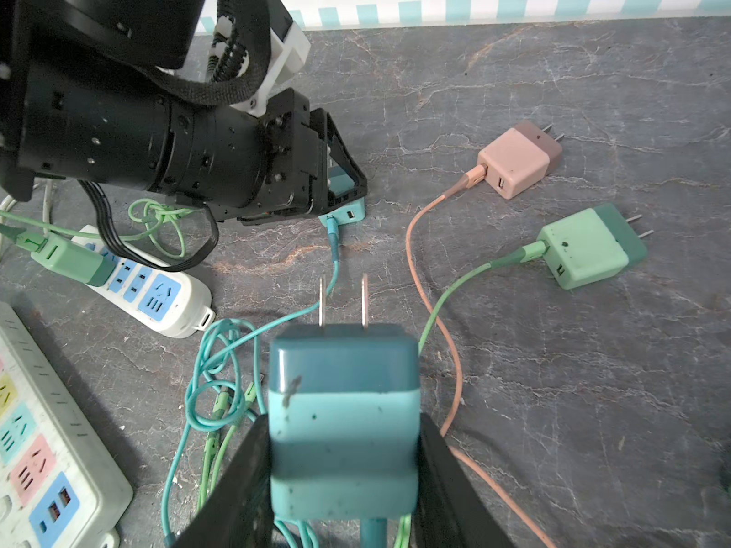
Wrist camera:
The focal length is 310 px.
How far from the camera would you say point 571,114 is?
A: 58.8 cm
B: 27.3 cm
B

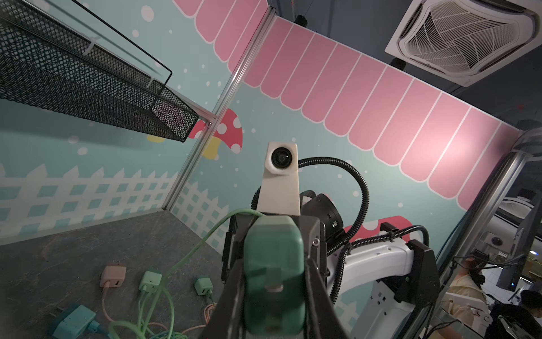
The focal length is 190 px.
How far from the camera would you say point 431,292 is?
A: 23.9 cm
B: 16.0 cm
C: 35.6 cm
C

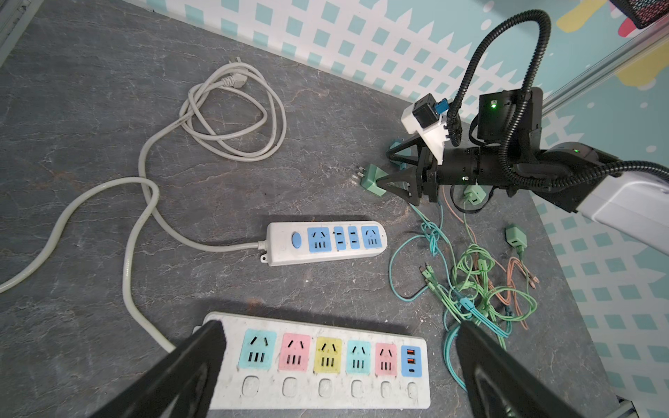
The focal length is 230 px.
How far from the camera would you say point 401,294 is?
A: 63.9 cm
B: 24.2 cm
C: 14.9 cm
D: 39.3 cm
D

